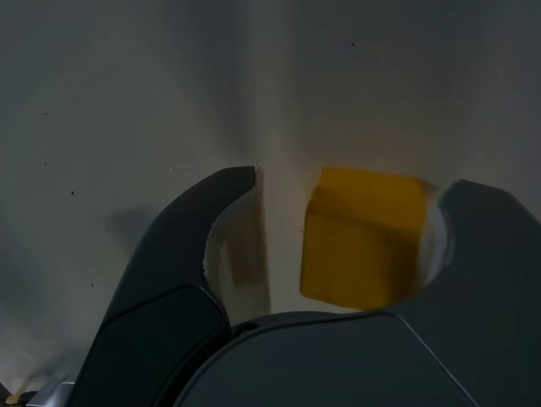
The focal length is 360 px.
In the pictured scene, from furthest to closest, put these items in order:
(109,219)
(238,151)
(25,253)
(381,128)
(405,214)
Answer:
(25,253), (109,219), (238,151), (381,128), (405,214)

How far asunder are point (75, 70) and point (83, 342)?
235 millimetres

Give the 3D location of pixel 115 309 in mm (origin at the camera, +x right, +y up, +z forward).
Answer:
(-31, -21, 70)

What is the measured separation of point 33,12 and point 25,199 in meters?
0.122

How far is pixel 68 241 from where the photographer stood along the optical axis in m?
0.240

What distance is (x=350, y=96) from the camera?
139 millimetres

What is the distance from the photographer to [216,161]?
0.561 ft

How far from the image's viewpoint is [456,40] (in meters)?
0.120

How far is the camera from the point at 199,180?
0.180 m

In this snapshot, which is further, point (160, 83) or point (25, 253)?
point (25, 253)

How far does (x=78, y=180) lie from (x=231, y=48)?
0.126 metres

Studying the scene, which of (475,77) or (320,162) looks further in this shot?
(320,162)

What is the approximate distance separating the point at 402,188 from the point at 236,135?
7.5 cm

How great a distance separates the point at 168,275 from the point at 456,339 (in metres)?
0.055

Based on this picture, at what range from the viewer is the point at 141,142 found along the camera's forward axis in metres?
0.180

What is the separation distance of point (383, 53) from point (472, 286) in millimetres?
93

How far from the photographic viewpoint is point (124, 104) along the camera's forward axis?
17.2 centimetres

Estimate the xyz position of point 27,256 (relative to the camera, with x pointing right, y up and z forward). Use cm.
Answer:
(-18.5, -4.1, 26.6)

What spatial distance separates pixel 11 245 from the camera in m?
0.264

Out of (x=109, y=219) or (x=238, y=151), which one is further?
(x=109, y=219)

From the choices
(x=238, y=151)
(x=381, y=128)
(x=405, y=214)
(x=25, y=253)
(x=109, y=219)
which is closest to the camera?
(x=405, y=214)

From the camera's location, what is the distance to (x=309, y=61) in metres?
0.137

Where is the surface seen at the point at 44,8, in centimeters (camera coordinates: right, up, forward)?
(-10.4, 8.9, 16.0)
